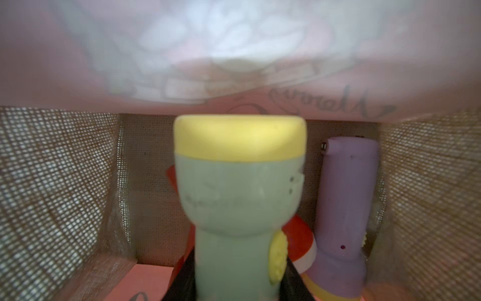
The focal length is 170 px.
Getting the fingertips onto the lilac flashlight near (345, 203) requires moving 8.0 cm right, 0.2 cm up and 3.3 cm forward.
